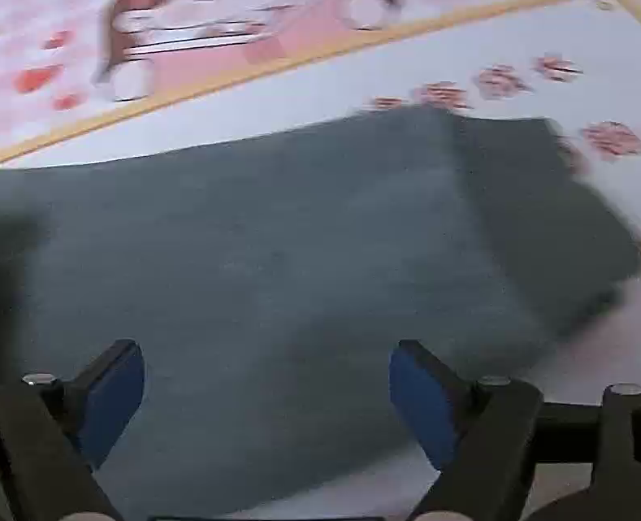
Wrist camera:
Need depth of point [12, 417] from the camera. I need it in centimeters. 8 centimeters
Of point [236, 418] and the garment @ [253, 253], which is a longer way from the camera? The garment @ [253, 253]
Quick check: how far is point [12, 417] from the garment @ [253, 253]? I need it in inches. 7 inches
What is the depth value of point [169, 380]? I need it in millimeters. 224 millimeters
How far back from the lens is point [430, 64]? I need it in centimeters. 34 centimeters
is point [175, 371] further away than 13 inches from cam No
